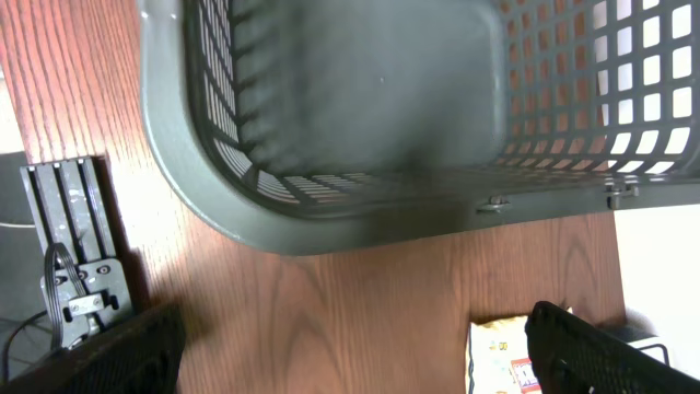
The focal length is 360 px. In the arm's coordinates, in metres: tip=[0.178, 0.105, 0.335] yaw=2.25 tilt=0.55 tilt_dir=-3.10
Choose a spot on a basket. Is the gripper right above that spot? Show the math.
Basket: pixel (363, 122)
Spot straight below the gripper: (290, 261)
Offset right in the picture ≈ 0.131 m
Offset up in the picture ≈ 0.118 m
Picture right, in the arm's axes = (cos(yaw), sin(yaw)) = (cos(2.25), sin(2.25)) = (-0.628, 0.778)
Picture up, in the arm's axes = (-sin(yaw), cos(yaw)) = (-0.778, -0.628)
Move = offset right * picture right + offset up * picture up = 0.131 * (-0.628, 0.778) + 0.118 * (-0.778, -0.628) = (-0.174, 0.028) m
Target = tip + move = (0.178, 0.105) + (-0.174, 0.028) = (0.004, 0.133) m
Distance to move = sqrt((-0.174)^2 + 0.028^2) = 0.176 m
Lined up (within 0.02 m)? 0.176 >= 0.02, so no
